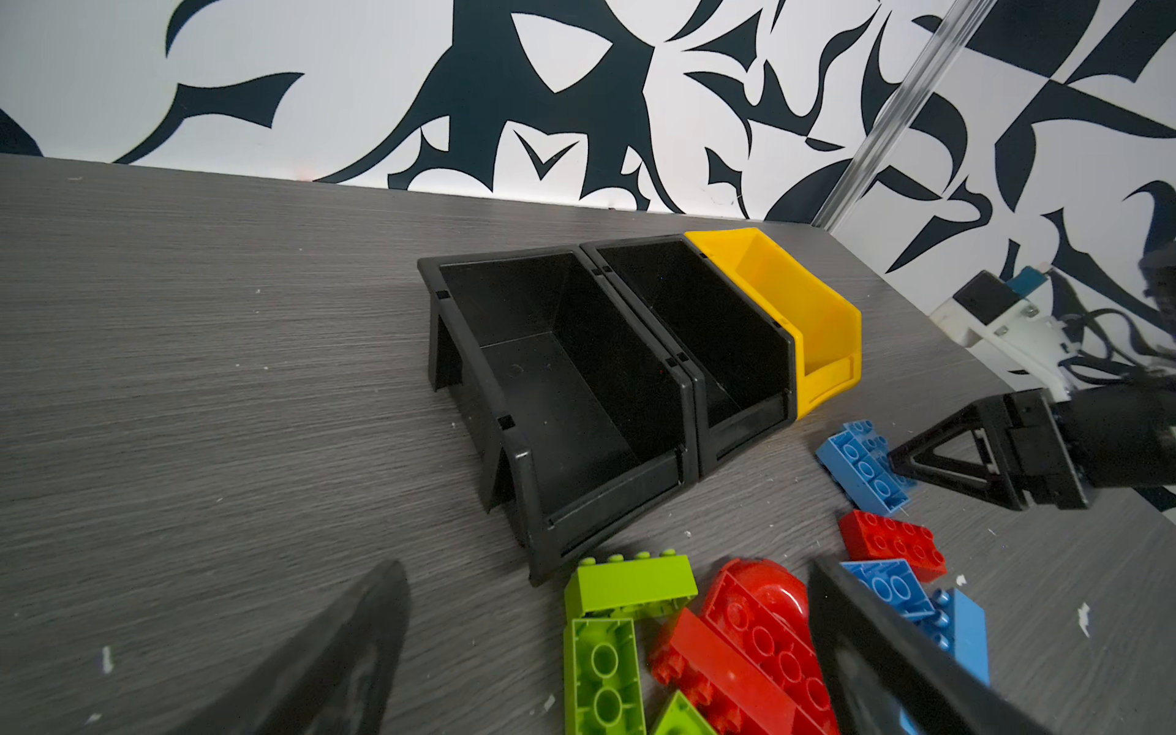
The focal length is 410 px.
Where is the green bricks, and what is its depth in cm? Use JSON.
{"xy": [629, 582], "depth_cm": 21.0}
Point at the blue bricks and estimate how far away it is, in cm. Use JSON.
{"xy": [862, 464], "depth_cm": 33.6}
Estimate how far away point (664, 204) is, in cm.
65.7
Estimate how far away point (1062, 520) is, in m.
0.40
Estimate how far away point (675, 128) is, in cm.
58.2
